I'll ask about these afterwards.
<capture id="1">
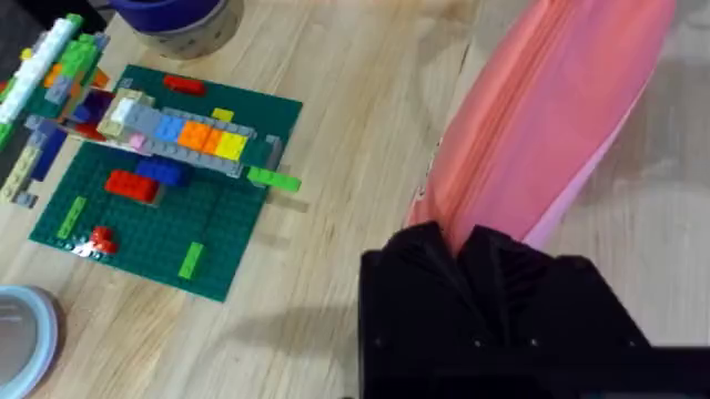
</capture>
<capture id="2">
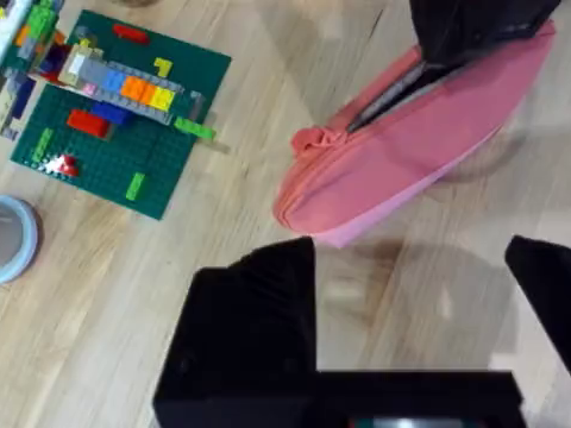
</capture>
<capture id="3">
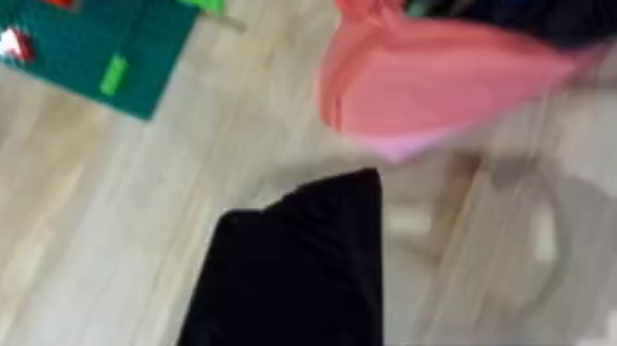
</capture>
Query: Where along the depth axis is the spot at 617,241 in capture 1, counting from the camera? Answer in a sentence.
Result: I'd estimate 26.2 cm.
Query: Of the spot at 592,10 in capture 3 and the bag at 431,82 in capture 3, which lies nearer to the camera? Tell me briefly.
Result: Looks like the spot at 592,10 in capture 3.
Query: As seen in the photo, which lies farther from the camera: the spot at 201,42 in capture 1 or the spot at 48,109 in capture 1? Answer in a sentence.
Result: The spot at 201,42 in capture 1 is further away.
